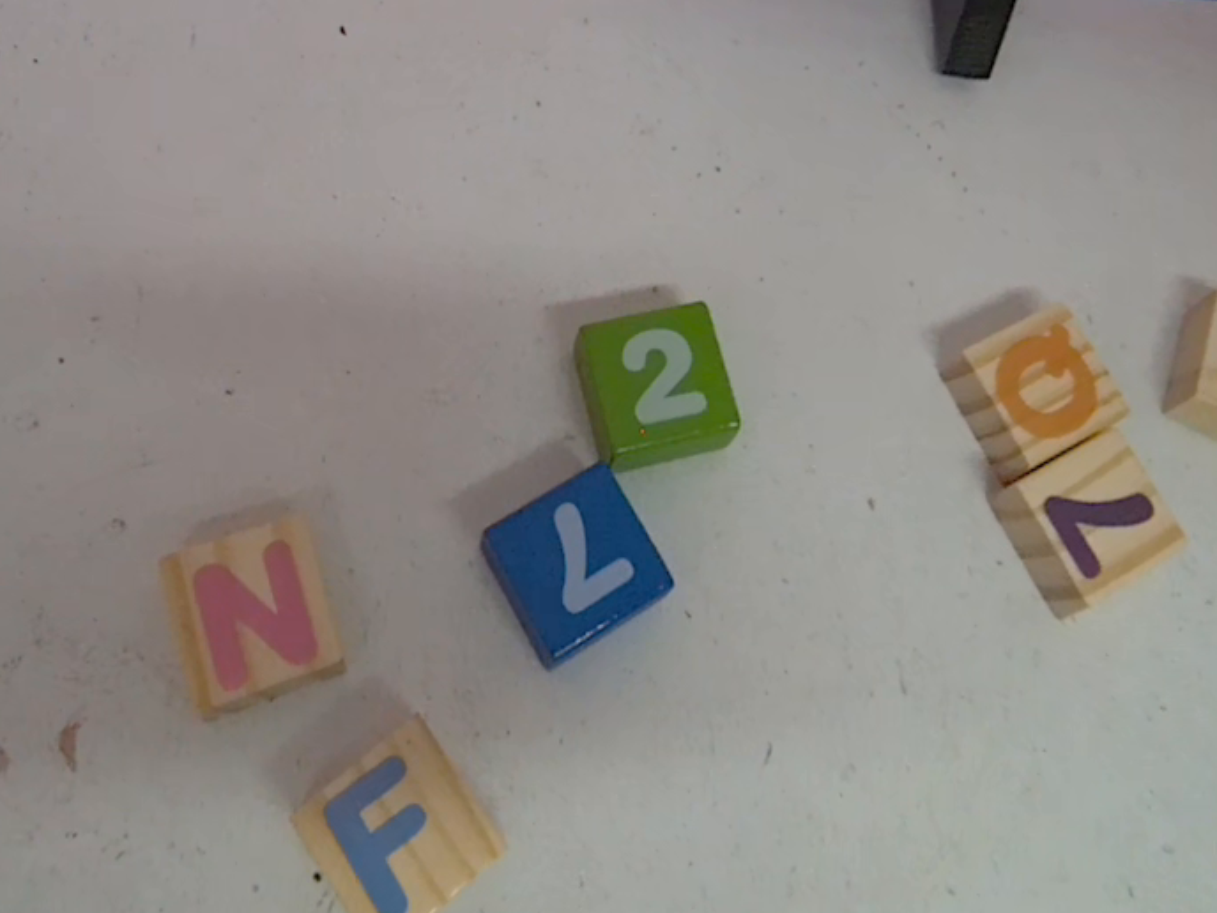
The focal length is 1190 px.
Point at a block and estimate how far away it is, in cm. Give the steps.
Position in the image: (395, 825)
Opposite edges: (349, 767), (445, 905)
Apparent span = sqrt((445 - 349)^2 + (905 - 767)^2) = 168 px
True span ≈ 2.9 cm
Depth = focal length * true span / apparent span = 1190 * 2.9 / 168 = 20.5 cm
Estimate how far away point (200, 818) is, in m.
0.23
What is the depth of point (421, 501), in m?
0.26
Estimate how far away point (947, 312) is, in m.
0.29
